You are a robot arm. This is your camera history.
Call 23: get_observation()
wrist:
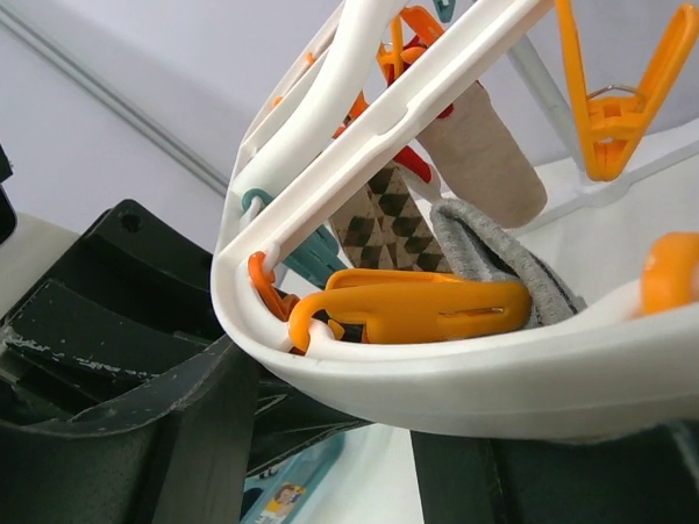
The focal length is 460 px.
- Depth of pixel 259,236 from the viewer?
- about 0.126 m
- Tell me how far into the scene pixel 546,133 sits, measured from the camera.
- about 0.612 m
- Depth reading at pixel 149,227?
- about 0.167 m
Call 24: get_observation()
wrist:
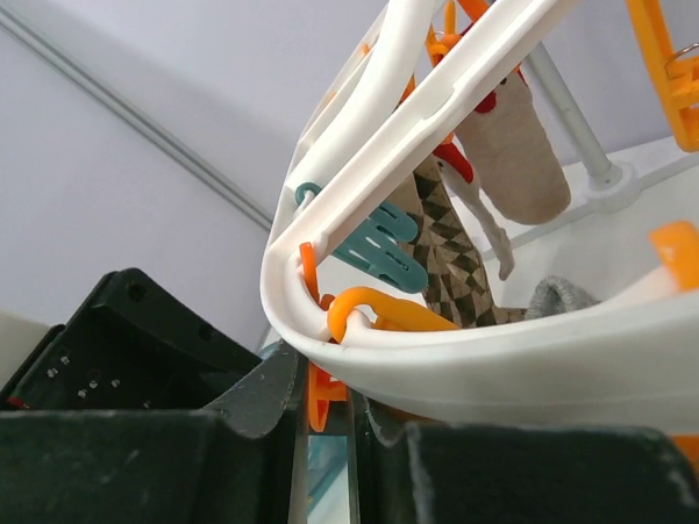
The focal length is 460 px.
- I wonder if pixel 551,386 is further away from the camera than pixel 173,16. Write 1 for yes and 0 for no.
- 0
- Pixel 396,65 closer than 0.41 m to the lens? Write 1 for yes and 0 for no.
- 1
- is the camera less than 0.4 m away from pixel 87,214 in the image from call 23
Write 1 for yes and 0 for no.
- 0
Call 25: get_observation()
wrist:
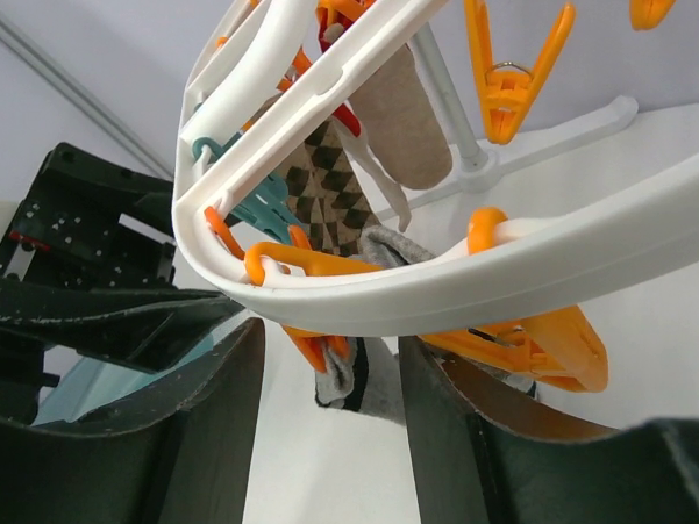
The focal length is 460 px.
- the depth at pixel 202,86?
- about 0.257 m
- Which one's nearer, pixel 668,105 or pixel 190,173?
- pixel 190,173
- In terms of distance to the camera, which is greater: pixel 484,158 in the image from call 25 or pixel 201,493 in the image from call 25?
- pixel 484,158 in the image from call 25
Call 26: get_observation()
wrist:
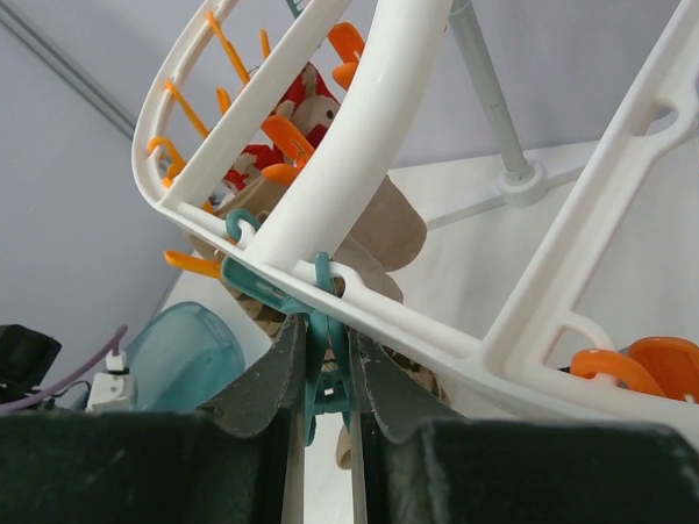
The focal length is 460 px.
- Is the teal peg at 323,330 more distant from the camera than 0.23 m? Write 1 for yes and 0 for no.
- 0
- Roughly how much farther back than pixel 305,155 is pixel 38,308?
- about 0.542 m
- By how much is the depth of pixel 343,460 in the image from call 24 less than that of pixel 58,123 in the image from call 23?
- 0.215 m
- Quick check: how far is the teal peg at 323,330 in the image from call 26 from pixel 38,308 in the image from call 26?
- about 0.839 m
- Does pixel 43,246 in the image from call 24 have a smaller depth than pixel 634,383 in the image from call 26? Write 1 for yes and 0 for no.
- 0
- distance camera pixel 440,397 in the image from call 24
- about 0.085 m
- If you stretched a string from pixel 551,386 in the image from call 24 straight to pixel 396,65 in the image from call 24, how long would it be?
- about 0.153 m
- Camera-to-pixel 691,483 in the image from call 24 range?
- about 0.032 m
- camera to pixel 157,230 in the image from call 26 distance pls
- about 0.954 m
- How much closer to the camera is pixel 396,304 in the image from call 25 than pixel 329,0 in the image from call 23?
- 0.458 m
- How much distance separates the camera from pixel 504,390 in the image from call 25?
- about 0.090 m
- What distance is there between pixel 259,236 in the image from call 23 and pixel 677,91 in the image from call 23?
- about 0.558 m
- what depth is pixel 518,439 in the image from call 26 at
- about 0.034 m
